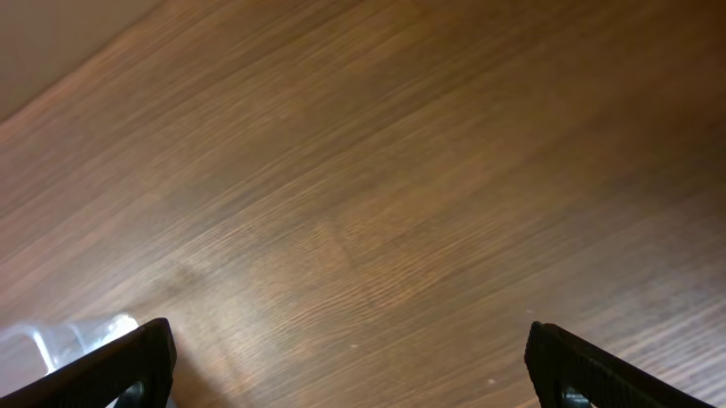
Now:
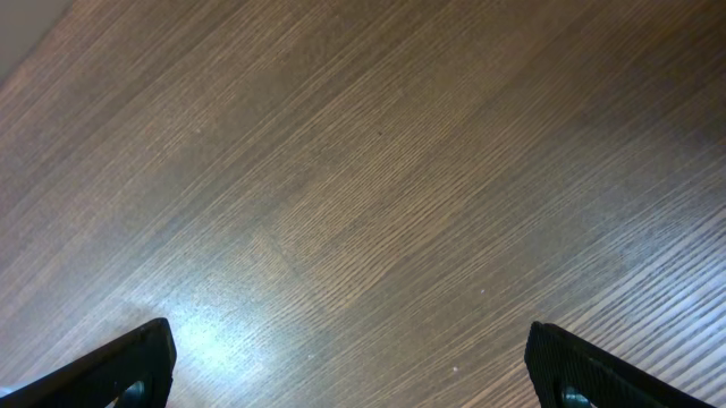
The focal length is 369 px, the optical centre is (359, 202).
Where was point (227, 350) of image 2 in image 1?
[272, 327]
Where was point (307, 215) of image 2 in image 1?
[374, 213]
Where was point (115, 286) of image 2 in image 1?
[175, 247]
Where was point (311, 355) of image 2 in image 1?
[354, 345]
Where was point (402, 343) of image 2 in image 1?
[444, 349]
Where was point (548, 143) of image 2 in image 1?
[612, 185]
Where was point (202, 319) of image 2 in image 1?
[253, 293]
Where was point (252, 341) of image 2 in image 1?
[298, 322]
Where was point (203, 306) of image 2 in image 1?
[257, 281]
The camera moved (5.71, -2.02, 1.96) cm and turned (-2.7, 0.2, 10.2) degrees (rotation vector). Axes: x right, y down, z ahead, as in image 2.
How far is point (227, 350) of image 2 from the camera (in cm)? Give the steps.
Match in image 1: (272, 327)
Lens distortion: small
Without the rotation = (272, 327) rotated by (2.7, -0.2, -10.2) degrees = (294, 321)
Parallax in x = 294 - 227 = 67 px
Pixels from centre = 294 - 359 = -65 px
Depth = (focal length × move right - pixels from centre × move ahead) / parallax = (369 × 5.71 - (-65) × 1.96) / 67 = (2106.99 - (-127.4)) / 67 = 2234.39 / 67 = 33.3 cm
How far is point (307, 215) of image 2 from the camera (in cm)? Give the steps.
Match in image 1: (374, 213)
Lens distortion: small
Without the rotation = (374, 213) rotated by (2.7, -0.2, -10.2) degrees = (373, 193)
Parallax in x = 373 - 307 = 66 px
Pixels from centre = 373 - 359 = 14 px
Depth = (focal length × move right - pixels from centre × move ahead) / parallax = (369 × 5.71 - 14 × 1.96) / 66 = (2106.99 - 27.44) / 66 = 2079.55 / 66 = 31.5 cm
